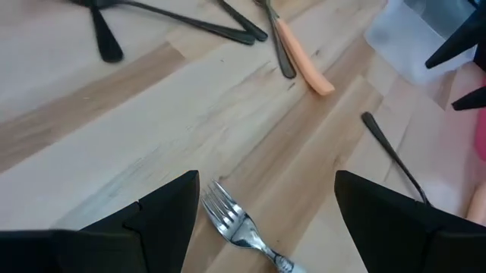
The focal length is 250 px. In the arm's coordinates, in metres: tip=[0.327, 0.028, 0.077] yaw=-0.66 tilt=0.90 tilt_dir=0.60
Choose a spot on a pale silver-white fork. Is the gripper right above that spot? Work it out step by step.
Pale silver-white fork: pixel (236, 226)
Going straight down, the gripper lands at: (219, 215)
Offset right in the picture ≈ 0.013 m
Offset up in the picture ≈ -0.007 m
Picture right, in the arm's axes = (cos(yaw), sin(yaw)) = (cos(-0.66), sin(-0.66)) = (0.790, -0.613)
Picture up, in the arm's axes = (-sin(yaw), cos(yaw)) = (0.613, 0.790)
Move = offset right × picture right + offset up × picture up = 0.013 × (0.790, -0.613) + (-0.007) × (0.613, 0.790) = (0.006, -0.013) m
New position = tip + move = (0.327, 0.028) + (0.006, -0.013) = (0.333, 0.015) m
Distance to move = √(0.006² + (-0.013)²) = 0.014 m
Lined up (within 0.02 m)? 0.014 < 0.02, so yes
